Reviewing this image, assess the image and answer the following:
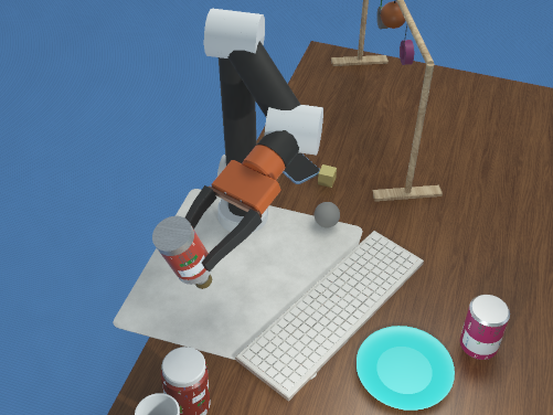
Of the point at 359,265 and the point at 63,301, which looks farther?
the point at 63,301

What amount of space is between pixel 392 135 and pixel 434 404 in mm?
772

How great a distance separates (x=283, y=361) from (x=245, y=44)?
1.888 ft

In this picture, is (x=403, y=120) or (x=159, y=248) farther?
(x=403, y=120)

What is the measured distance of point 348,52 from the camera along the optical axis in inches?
86.28

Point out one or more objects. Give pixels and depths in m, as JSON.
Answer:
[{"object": "plate", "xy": [405, 368], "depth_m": 1.431}, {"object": "cube", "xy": [327, 176], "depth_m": 1.761}, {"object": "can", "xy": [485, 327], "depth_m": 1.379}]

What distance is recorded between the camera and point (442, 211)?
173.2 centimetres

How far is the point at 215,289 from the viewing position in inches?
61.46

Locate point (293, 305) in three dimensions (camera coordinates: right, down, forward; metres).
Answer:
(0.033, 0.191, 1.519)

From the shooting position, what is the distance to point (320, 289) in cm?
154.4

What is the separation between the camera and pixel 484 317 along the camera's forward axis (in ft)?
4.538

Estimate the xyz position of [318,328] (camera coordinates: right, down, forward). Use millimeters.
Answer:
(81, 230, 1477)

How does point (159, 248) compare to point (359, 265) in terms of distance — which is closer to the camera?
point (159, 248)

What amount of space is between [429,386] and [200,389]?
1.375 ft

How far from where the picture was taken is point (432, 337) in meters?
1.467

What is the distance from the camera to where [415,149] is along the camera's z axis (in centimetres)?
166.2

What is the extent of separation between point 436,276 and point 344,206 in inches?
10.64

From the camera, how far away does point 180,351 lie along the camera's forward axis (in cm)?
130.4
